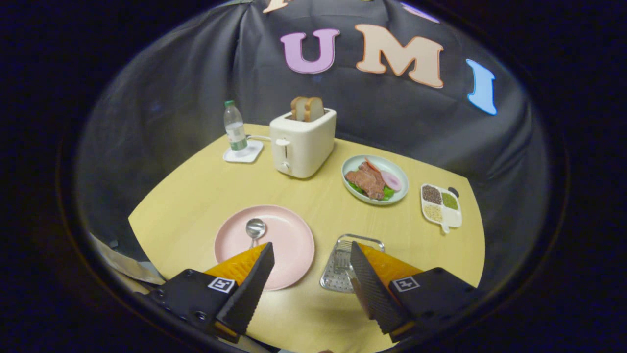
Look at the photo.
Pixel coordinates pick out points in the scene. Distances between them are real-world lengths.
Going straight from the point at (195, 221) to the point at (391, 132) covers 30.7 inches.
Going straight from the point at (272, 68) to the point at (378, 207) covers 33.3 inches.
Going straight from the point at (284, 257) to the point at (389, 91) covers 27.6 inches.
Out of the point at (272, 68) and the point at (284, 257), closest to the camera is the point at (284, 257).
The distance between the lens and the point at (389, 91) is 19.0 inches.
Comparing how far the point at (226, 252) and the point at (195, 221) are from the camera, the nearer is the point at (226, 252).
The camera sees the point at (391, 132) at a depth of 23.5 inches.
The camera's distance to the point at (378, 207) comes out to 15.2 inches.
